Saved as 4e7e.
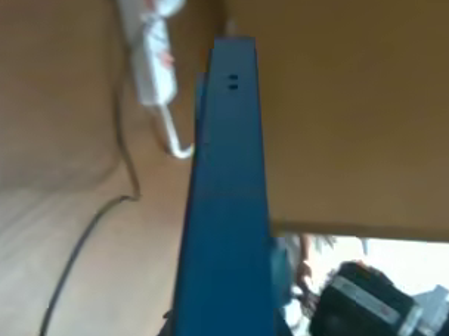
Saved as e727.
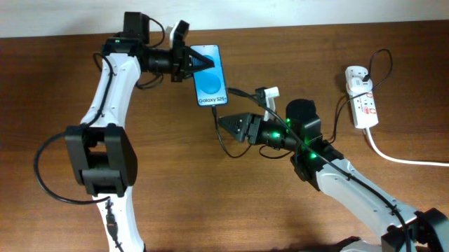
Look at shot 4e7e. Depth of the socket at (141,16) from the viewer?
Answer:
52.1 centimetres
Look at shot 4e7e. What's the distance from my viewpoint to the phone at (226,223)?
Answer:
9.1 centimetres
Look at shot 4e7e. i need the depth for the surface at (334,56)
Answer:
87.7 centimetres
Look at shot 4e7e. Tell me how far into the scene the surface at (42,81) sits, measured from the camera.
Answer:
40.0 centimetres
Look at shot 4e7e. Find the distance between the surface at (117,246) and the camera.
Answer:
51.1 centimetres
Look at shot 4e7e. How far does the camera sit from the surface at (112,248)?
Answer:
50.5 centimetres
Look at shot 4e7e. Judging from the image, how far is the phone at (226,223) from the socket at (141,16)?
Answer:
47.3 centimetres
